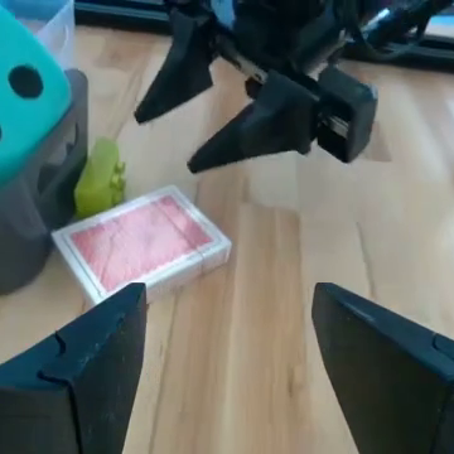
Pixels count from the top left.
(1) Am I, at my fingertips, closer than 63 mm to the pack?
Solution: no
